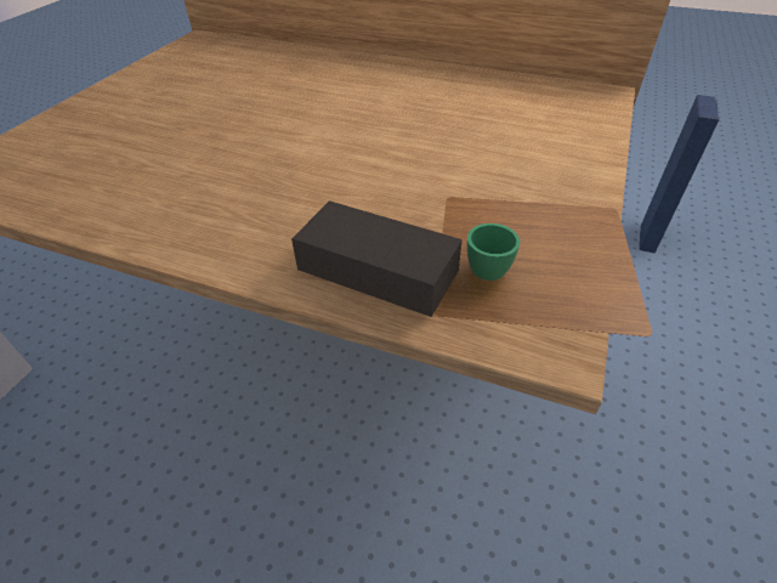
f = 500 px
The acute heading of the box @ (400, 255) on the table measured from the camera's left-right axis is 27 degrees.
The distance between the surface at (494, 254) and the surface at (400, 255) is 4.9 inches.
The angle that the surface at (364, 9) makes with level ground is 90 degrees.
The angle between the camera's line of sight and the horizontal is 46 degrees.
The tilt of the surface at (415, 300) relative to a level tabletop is 90 degrees.
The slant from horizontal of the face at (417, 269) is 0 degrees.
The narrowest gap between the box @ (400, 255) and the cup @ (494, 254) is 0.3 inches.
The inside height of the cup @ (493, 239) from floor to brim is 1.9 inches.
